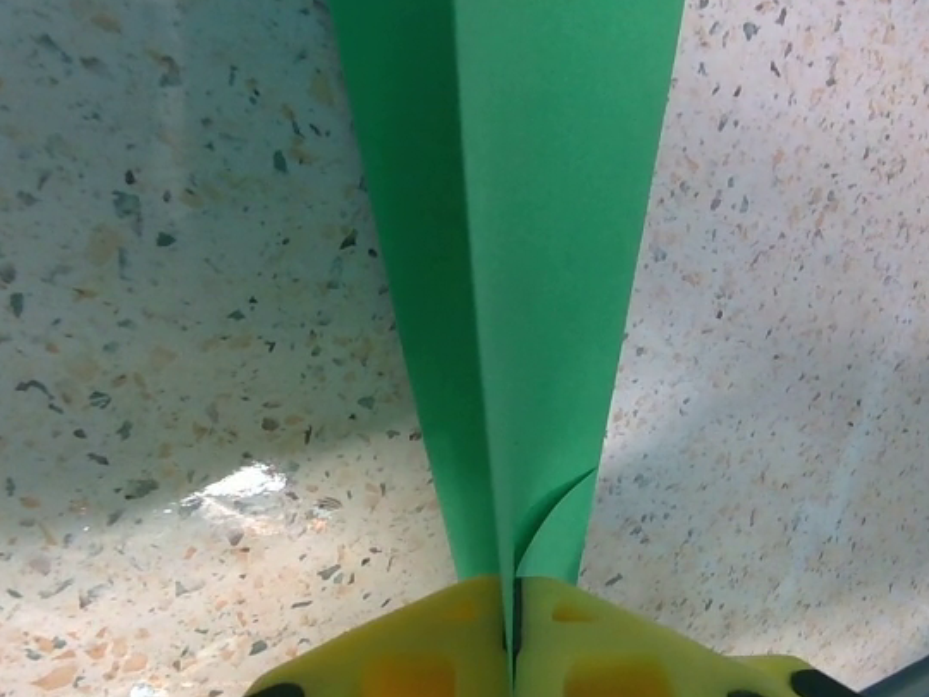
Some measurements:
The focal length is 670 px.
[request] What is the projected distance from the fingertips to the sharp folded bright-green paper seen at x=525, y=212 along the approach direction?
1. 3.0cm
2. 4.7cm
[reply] 2
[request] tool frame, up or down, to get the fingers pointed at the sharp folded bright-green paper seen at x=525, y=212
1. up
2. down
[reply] 1
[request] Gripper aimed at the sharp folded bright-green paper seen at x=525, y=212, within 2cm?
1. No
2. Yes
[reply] 1
